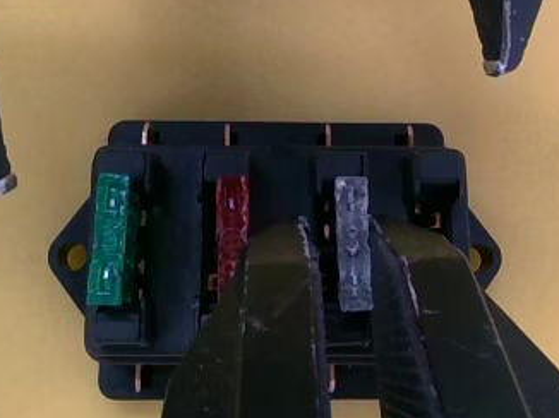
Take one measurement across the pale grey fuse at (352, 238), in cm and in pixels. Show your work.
True size ≈ 2.3 cm
Endpoints: (350, 176), (355, 310)
Size in pixels = √((355 - 350)² + (310 - 176)²) = 134 px
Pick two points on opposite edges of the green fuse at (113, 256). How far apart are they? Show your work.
True size ≈ 2.3 cm
Endpoints: (109, 306), (120, 173)
Size in pixels = √((120 - 109)² + (306 - 173)²) = 133 px
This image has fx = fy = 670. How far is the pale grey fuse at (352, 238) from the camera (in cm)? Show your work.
Depth = focal length × true size / size in pixels = 670 × 2.3 / 134 = 11.5 cm
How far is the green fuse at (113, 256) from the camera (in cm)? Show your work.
Depth = focal length × true size / size in pixels = 670 × 2.3 / 133 = 11.6 cm
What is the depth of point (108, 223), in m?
0.11
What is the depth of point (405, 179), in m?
0.12
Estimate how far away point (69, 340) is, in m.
0.12
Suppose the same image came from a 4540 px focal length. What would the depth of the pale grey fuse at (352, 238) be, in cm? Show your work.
Depth = focal length × true size / size in pixels = 4540 × 2.3 / 134 = 77.9 cm
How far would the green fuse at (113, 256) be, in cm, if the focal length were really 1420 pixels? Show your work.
Depth = focal length × true size / size in pixels = 1420 × 2.3 / 133 = 24.6 cm
